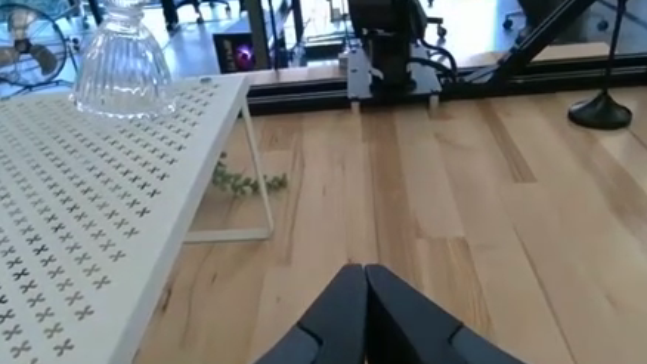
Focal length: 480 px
> If you stretched a string from pixel (25, 36) straight to pixel (598, 233), how long would it be, in cm? Return JSON.
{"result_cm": 424}
> Pixel (389, 247) is how far from the camera, in cm? Return JSON.
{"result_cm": 43}
> Quick one: pixel (67, 265) or pixel (390, 85), which is farther out from the camera? Return JSON.
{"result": "pixel (390, 85)"}
> What distance separates pixel (37, 117) from pixel (390, 85), in cm? Return JSON.
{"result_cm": 45}
